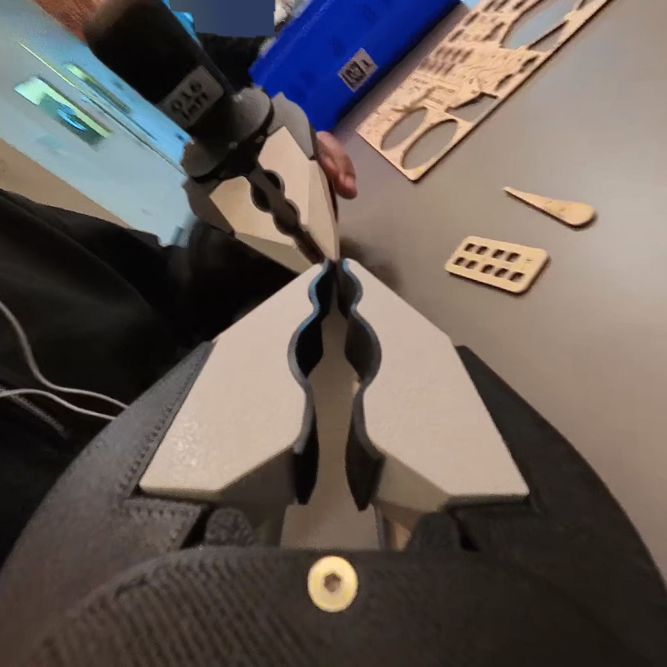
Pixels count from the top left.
**Question:** farther from camera: pixel column 128, row 368 than pixel column 220, row 484? Reply YES or NO.
**Answer:** YES

**Question:** Depth estimate for pixel column 195, row 56, please.
**Answer:** 0.227 m

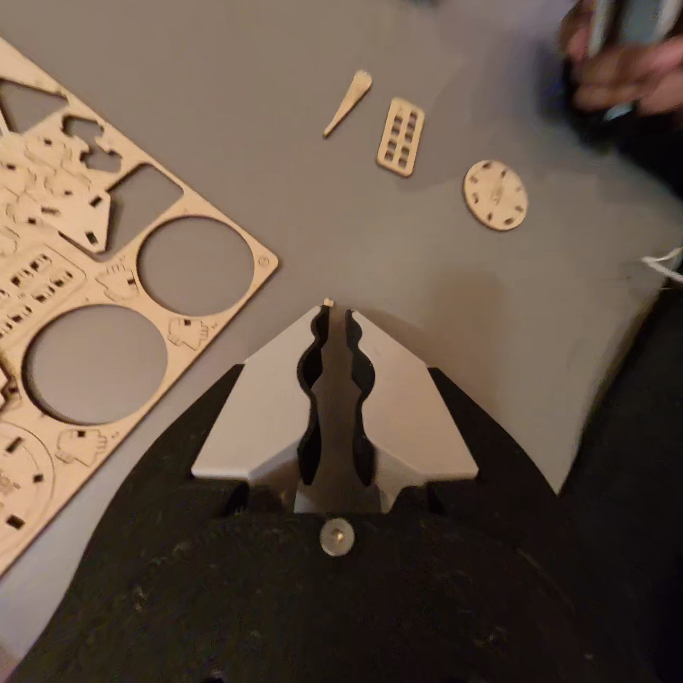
**Question:** farther from camera: pixel column 611, row 402 than pixel column 638, row 619? Reply YES or NO.
**Answer:** YES

**Question:** Depth estimate for pixel column 102, row 109, please.
**Answer:** 0.145 m

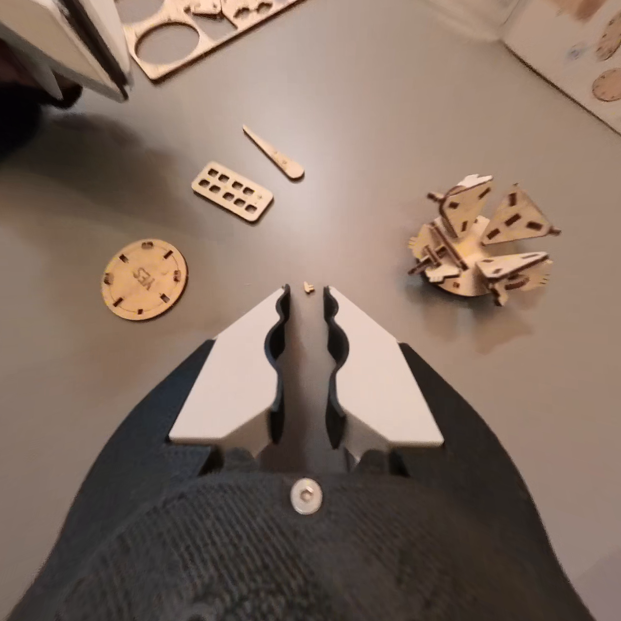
**Question:** farther from camera: pixel column 250, row 47 than pixel column 58, row 409? Reply YES or NO.
**Answer:** YES

**Question:** Depth estimate for pixel column 502, row 287, please.
**Answer:** 0.127 m

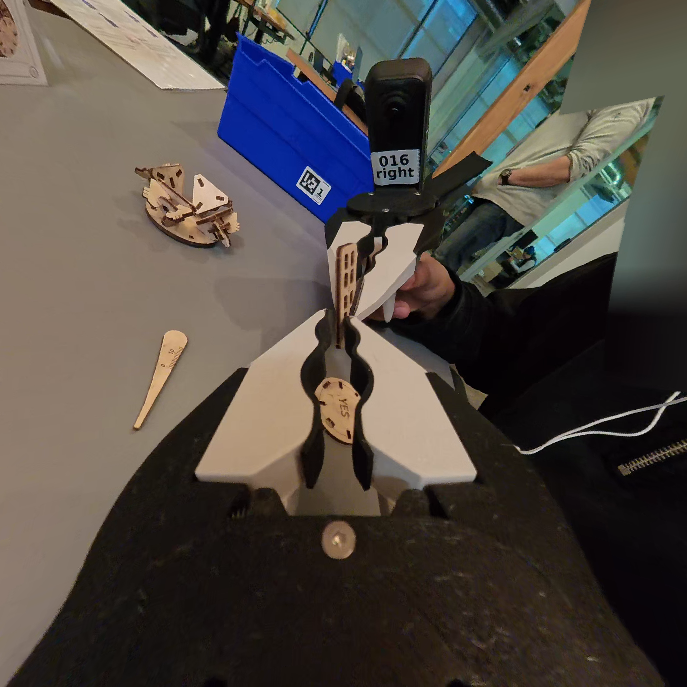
**Question:** farther from camera: pixel column 20, row 558 than pixel column 242, row 199? Reply YES or NO.
**Answer:** NO

**Question:** Depth estimate for pixel column 157, row 12, please.
**Answer:** 1.400 m

